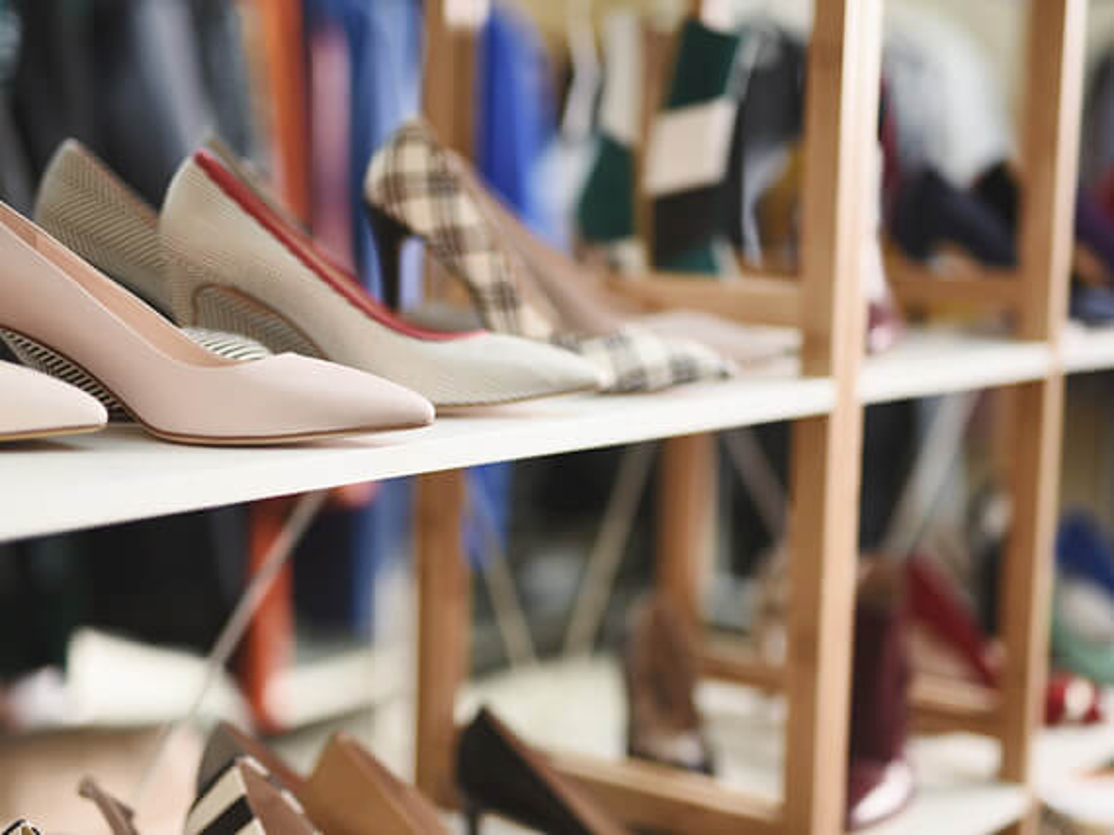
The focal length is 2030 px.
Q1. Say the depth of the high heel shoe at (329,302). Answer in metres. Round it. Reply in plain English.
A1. I'd say 1.1 m.

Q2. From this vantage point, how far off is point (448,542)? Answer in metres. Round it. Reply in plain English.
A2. Close to 1.5 m.

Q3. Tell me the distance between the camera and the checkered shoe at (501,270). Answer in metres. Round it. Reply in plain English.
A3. It's about 1.2 m away.

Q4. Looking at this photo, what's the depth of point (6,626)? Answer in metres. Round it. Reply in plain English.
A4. I'd say 1.8 m.

